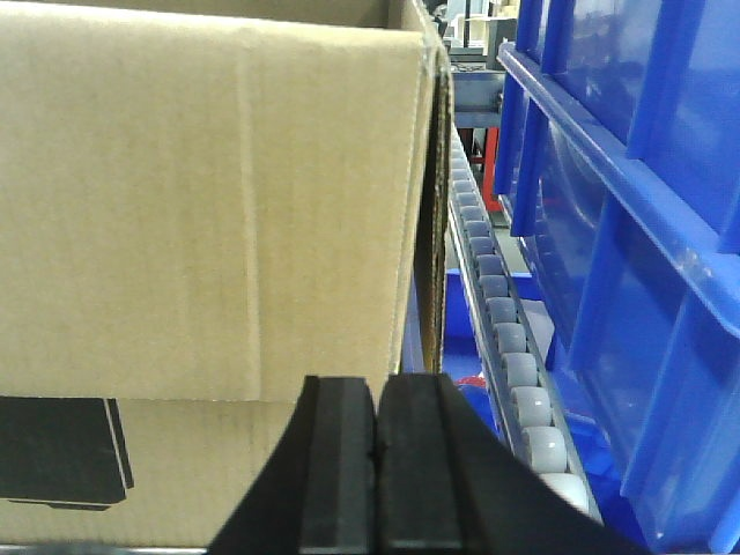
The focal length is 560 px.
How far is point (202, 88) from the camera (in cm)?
15.3
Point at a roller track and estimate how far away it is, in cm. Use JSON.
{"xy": [509, 347], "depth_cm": 46.3}
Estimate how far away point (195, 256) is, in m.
0.178
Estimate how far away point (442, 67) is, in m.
0.160
